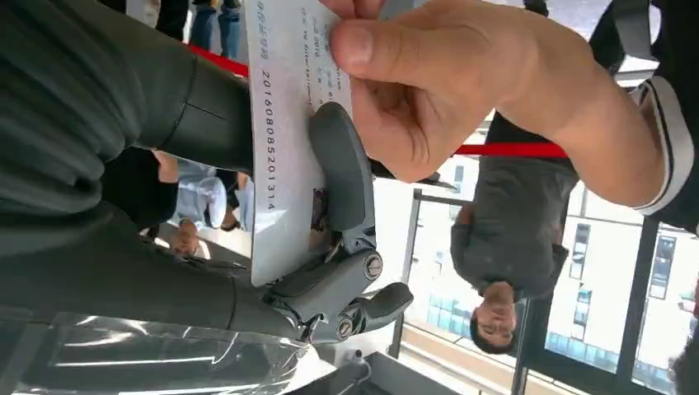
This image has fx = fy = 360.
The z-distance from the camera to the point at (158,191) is 1.75 m.
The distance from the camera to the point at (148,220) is 1.75 m.
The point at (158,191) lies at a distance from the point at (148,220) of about 0.15 m.
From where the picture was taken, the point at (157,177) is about 1.74 m away.
